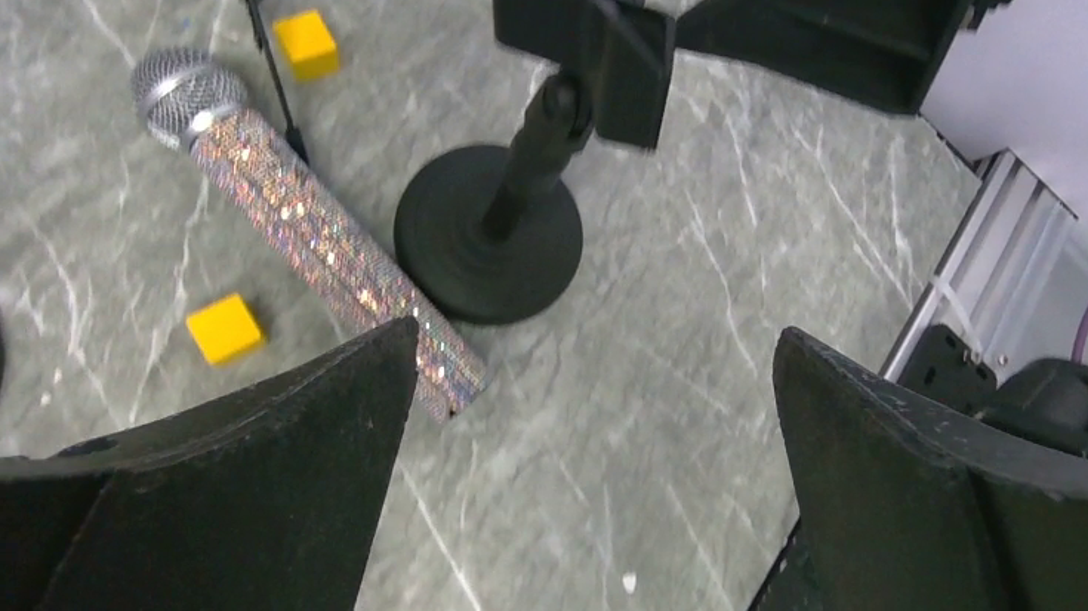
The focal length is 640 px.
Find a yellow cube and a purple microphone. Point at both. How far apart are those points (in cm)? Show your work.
Yellow cube: at (310, 49), depth ≈ 34.7 cm
Purple microphone: at (196, 114), depth ≈ 30.5 cm
Difference in the image plane ≈ 5.7 cm
Depth difference = 34.7 - 30.5 = 4.2 cm
Distance = √(difference in the image plane² + depth difference²) = √(5.7² + 4.2²) = 7.1 cm
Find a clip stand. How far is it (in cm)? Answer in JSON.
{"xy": [489, 222], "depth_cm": 35.3}
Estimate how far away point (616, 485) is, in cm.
37.6
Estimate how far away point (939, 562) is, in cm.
7.3
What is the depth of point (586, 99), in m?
0.20
